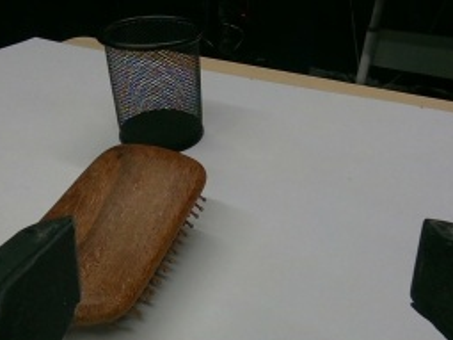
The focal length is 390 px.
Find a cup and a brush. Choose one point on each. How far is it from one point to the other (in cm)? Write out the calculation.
Cup: at (153, 80), depth ≈ 31.0 cm
Brush: at (128, 225), depth ≈ 21.3 cm
Offset in the image plane ≈ 11.2 cm
Depth offset = 31.0 − 21.3 = 9.7 cm
Distance = √(offset in the image plane² + depth offset²) = √(11.2² + 9.7²) = 14.8 cm
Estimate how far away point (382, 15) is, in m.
1.555
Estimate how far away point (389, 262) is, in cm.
24.7
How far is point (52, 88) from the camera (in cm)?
47.7
